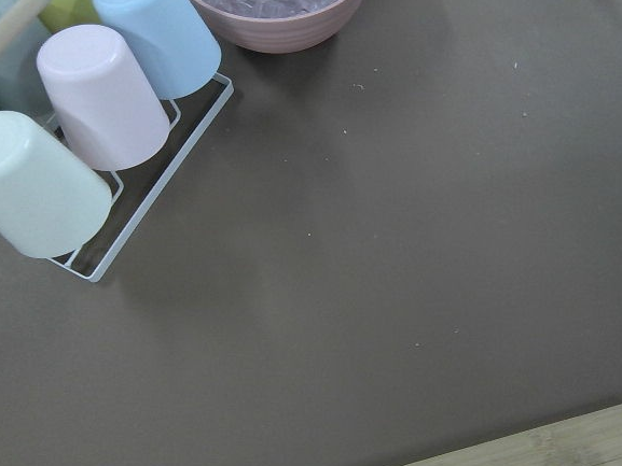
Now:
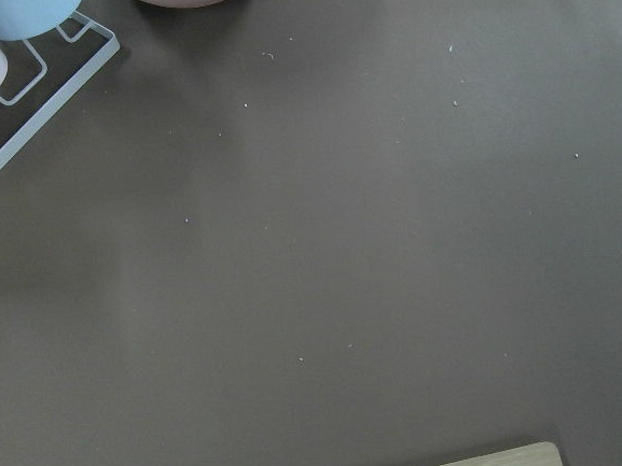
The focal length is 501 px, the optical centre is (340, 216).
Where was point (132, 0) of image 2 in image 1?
[240, 49]
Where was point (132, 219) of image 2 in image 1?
[265, 235]
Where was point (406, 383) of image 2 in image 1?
[508, 359]
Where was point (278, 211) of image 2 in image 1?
[383, 221]
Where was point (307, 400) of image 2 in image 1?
[427, 377]
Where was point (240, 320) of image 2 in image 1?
[364, 314]
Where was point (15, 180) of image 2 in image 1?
[167, 210]
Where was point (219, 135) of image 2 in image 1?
[326, 159]
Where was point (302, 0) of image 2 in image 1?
[380, 34]
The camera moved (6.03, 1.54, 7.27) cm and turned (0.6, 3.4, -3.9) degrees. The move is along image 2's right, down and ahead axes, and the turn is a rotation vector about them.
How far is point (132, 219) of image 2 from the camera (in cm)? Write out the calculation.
In image 1: (265, 235)
Lens distortion: small
With the camera's turn undone = (265, 235) rotated by (-0.6, -3.4, 3.9) degrees = (233, 234)
Shift in x = 233 - 132 = 101 px
Pixels from centre = 233 - 340 = -107 px
Depth = (focal length * move right - pixels from centre * move ahead) / shift = (501 * 6.03 - (-107) * 7.27) / 101 = (3021.03 - (-777.89)) / 101 = 3798.92 / 101 = 37.6 cm
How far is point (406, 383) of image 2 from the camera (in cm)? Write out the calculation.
In image 1: (508, 359)
Lens distortion: small
With the camera's turn undone = (508, 359) rotated by (-0.6, -3.4, 3.9) degrees = (466, 372)
Shift in x = 466 - 406 = 60 px
Pixels from centre = 466 - 340 = 126 px
Depth = (focal length * move right - pixels from centre * move ahead) / shift = (501 * 6.03 - 126 * 7.27) / 60 = (3021.03 - 916.02) / 60 = 2105.01 / 60 = 35.1 cm
